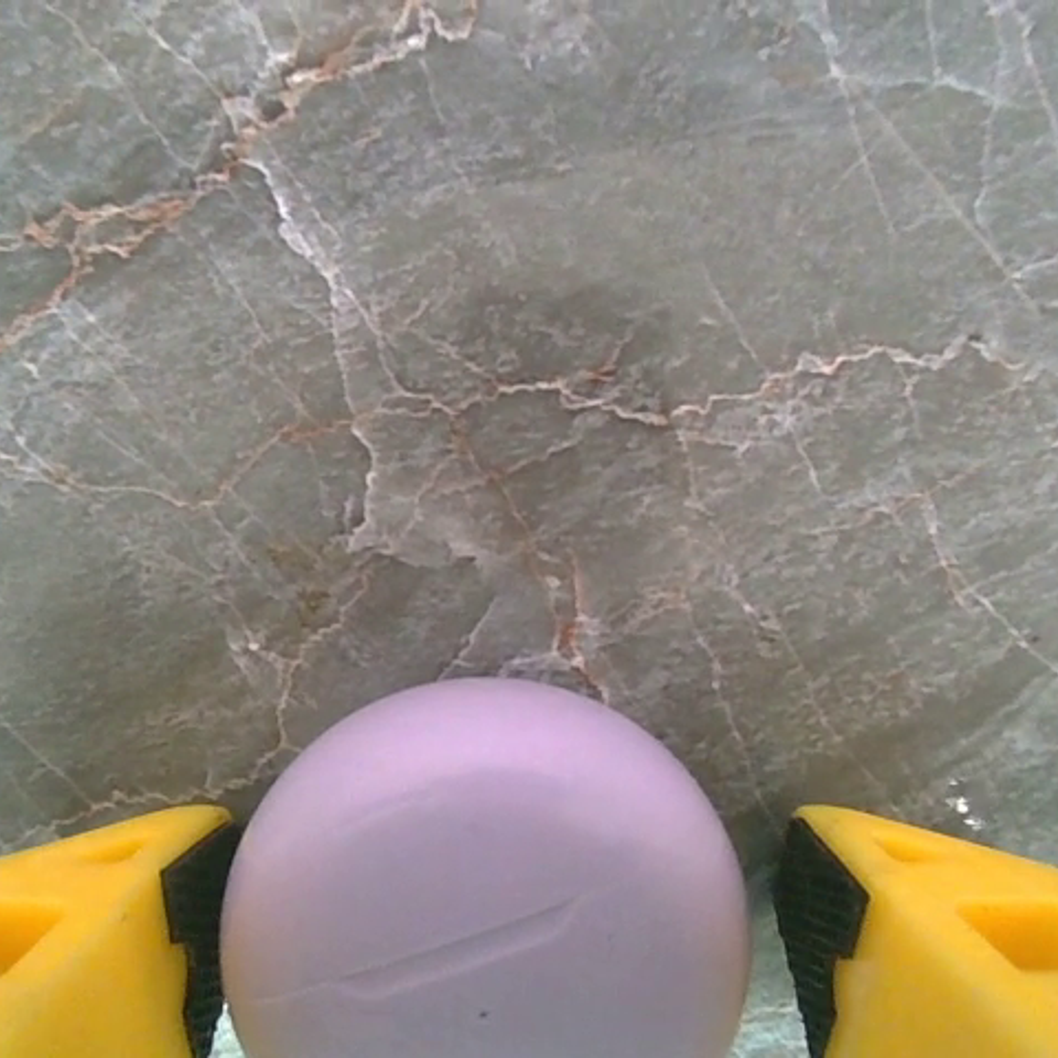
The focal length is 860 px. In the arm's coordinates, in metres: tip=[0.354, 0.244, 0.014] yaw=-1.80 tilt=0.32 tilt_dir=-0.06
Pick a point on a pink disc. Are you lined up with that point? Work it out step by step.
Pink disc: pixel (488, 871)
Spot straight below the gripper: (508, 845)
Offset right in the image ≈ -0.001 m
Offset up in the image ≈ 0.008 m, ignoring height (the point only appears below the landing spot because of the viewpoint)
Image right, in the arm's axes = (cos(yaw), sin(yaw)) = (cos(-1.80), sin(-1.80)) = (-0.227, -0.974)
Image up, in the arm's axes = (-sin(yaw), cos(yaw)) = (0.974, -0.227)
Move = offset right × image right + offset up × image up = -0.001 × (-0.227, -0.974) + 0.008 × (0.974, -0.227) = (0.008, -0.001) m
Target = tip + move = (0.354, 0.244) + (0.008, -0.001) = (0.362, 0.243) m
Distance to move = √(0.008² + (-0.001)²) = 0.008 m
Lined up (within 0.02 m)? 0.008 < 0.02, so yes
